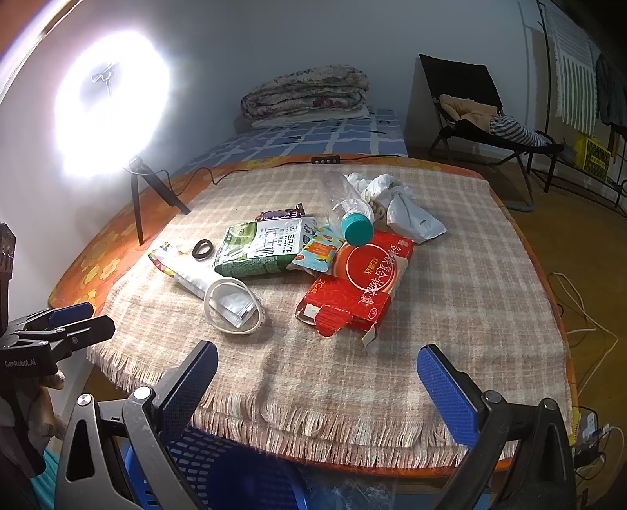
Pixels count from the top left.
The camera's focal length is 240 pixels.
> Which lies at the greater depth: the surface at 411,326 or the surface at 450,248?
surface at 450,248
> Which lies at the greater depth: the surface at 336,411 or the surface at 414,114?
surface at 414,114
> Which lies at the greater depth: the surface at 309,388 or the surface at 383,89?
surface at 383,89
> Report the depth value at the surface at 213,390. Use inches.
7.8
